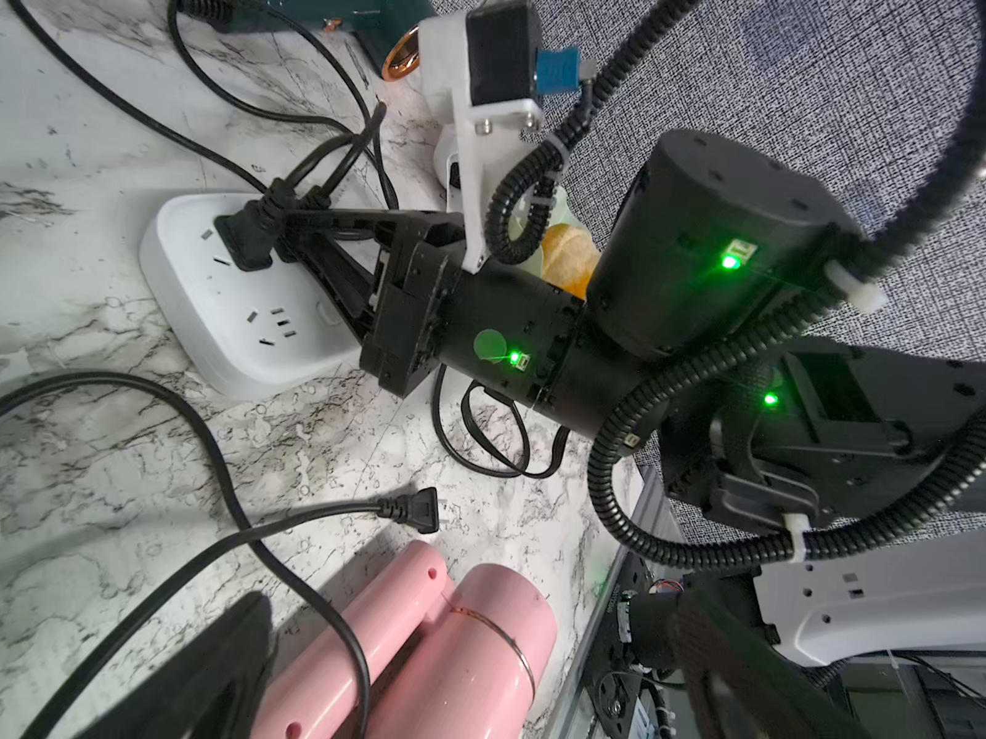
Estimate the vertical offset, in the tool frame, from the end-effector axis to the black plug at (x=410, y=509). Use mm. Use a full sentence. In gripper coordinates, the vertical correction needed to align with the black plug at (x=410, y=509) is 96 millimetres down.
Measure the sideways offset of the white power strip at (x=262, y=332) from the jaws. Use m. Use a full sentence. For the fingers to line up with the white power strip at (x=262, y=332), the hand should shift 0.099 metres to the left.
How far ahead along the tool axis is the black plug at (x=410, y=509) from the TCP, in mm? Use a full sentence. Along where the gripper points, the separation between its tips and the black plug at (x=410, y=509) is 131 millimetres.
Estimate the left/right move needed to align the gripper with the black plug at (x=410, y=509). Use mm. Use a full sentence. Measured left/right from the fingertips, the black plug at (x=410, y=509) sits 34 millimetres to the left.
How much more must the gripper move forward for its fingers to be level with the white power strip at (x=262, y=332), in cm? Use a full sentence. Along the tool axis, the white power strip at (x=262, y=332) sits beyond the tool tip by 12.5 centimetres.
